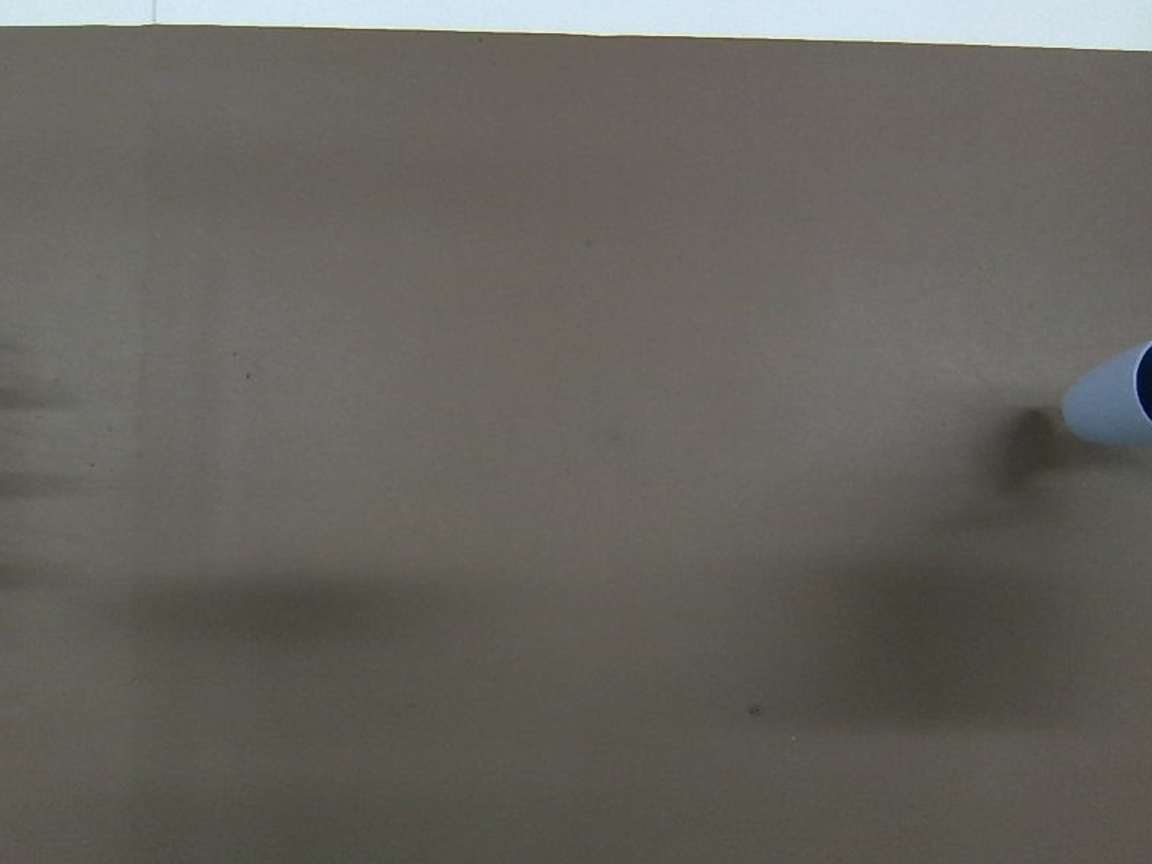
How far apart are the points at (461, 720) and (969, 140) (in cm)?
68.2
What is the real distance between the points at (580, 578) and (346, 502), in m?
0.21
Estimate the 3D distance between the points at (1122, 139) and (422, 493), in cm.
69.9
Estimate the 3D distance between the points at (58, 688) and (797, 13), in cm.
87.6
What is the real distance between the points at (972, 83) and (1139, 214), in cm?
19.0
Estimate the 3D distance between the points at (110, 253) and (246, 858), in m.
0.54
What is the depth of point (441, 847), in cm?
82.0
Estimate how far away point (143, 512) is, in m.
0.84
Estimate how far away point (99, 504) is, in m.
0.84
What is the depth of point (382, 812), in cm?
82.9
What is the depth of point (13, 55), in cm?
88.5
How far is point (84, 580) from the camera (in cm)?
84.0
